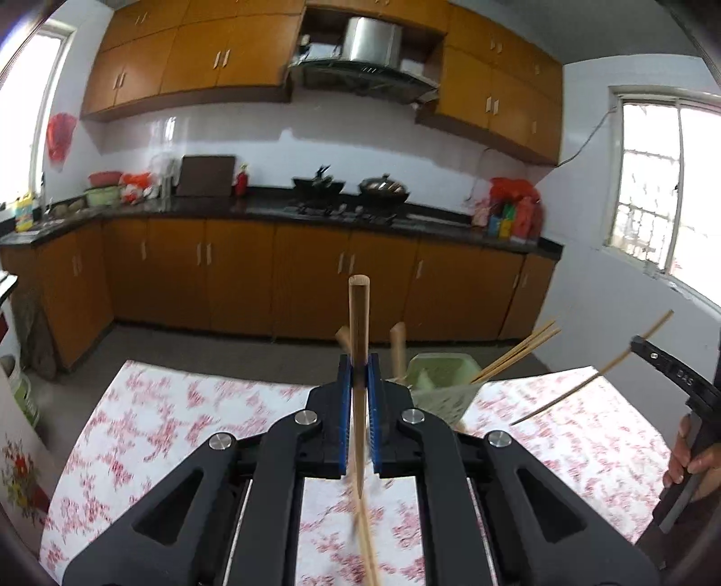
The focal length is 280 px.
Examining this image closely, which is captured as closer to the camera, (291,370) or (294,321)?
(291,370)

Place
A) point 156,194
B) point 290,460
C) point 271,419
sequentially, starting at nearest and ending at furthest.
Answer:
point 290,460, point 271,419, point 156,194

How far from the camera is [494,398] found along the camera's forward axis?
49.5 centimetres

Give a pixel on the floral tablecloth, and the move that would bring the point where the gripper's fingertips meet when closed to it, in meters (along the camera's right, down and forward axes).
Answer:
(180, 406), offset (-0.282, 0.144, 0.216)

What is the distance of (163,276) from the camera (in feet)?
4.210

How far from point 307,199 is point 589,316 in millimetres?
1979

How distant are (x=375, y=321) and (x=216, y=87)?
169.7cm

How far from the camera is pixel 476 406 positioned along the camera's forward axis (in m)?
0.468

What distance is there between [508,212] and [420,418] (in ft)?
7.375

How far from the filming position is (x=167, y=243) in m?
1.217

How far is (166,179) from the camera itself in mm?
1471

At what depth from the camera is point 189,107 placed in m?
1.378

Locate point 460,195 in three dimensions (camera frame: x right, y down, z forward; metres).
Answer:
(0.785, -0.756, 1.970)

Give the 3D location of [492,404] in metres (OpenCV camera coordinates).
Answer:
(0.265, 0.221, 0.476)

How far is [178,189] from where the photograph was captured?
59.90 inches

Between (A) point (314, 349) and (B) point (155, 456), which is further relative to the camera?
(A) point (314, 349)

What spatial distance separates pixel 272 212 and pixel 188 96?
104.9 cm

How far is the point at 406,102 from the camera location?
159.5 cm
